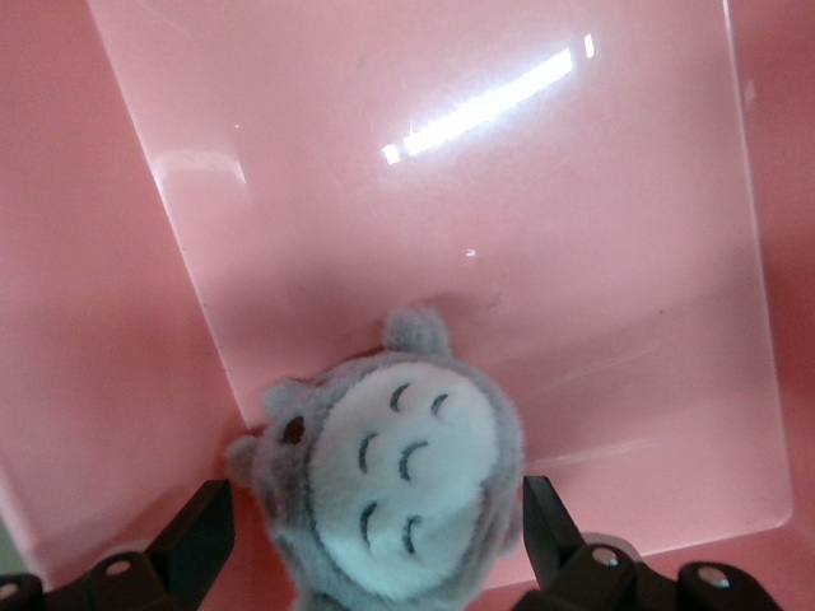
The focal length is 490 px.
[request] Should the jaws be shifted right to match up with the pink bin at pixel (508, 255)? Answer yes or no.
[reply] Yes
